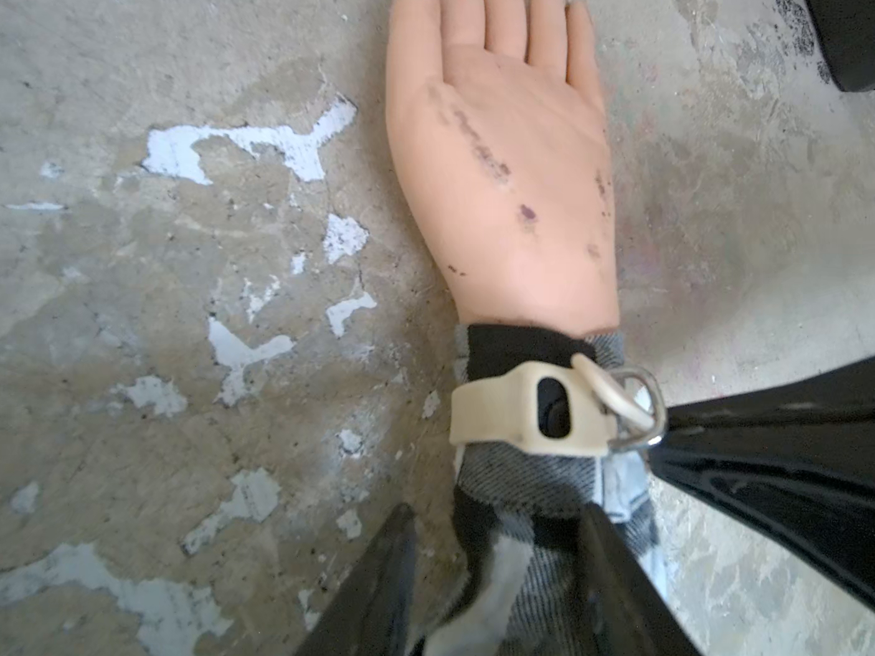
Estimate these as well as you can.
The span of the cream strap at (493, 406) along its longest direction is 56 mm.
